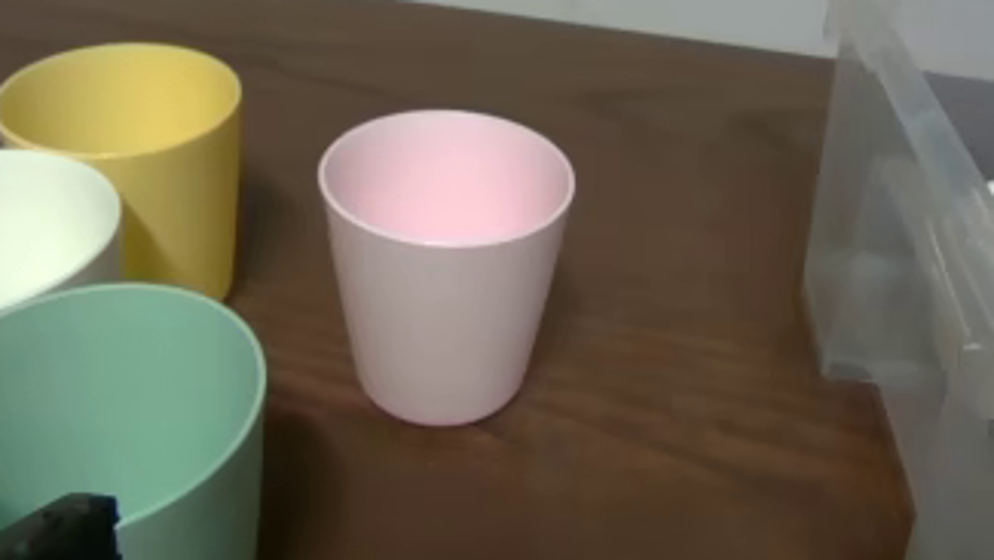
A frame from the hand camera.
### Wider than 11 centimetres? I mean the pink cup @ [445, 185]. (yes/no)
No.

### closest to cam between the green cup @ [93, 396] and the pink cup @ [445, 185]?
The green cup.

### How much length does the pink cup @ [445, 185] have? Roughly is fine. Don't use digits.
Ten centimetres.

